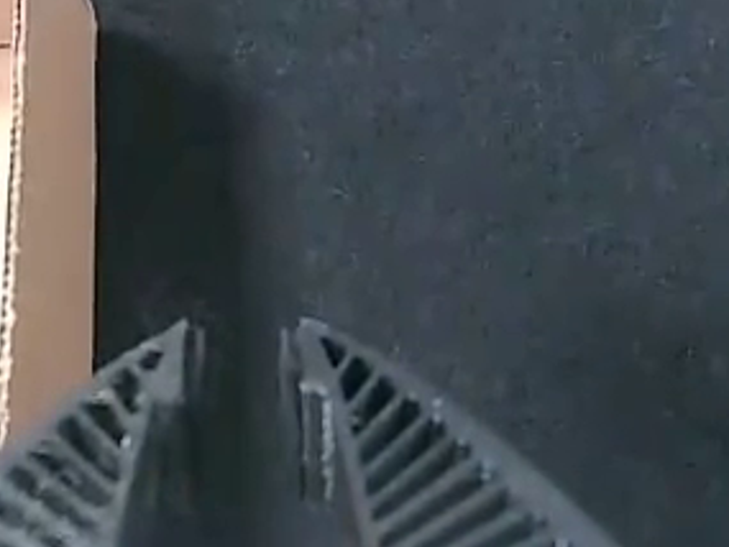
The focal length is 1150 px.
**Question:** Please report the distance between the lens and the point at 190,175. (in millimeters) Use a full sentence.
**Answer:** From the lens, the point at 190,175 is about 225mm away.

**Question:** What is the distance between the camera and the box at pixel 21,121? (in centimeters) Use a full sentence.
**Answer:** Along the camera's viewing axis, the box at pixel 21,121 is 17.5cm out.

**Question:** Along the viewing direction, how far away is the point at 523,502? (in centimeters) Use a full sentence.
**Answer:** Looking through the camera, the point at 523,502 is about 10.3cm away.

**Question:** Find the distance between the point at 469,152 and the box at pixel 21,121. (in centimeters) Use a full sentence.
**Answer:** The distance of the point at 469,152 from the box at pixel 21,121 is about 8.7cm.

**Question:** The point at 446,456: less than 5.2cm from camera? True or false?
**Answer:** False.

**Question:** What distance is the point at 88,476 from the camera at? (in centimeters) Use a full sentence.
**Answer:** The range from the camera to the point at 88,476 is 10.6cm.

